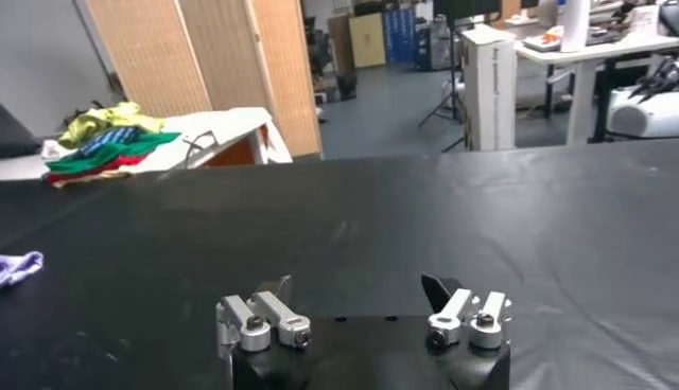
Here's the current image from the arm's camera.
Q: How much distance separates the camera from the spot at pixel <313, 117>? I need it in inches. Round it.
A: 111 inches.
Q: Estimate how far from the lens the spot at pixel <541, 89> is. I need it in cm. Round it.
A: 323 centimeters.
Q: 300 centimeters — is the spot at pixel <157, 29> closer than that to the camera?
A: Yes.
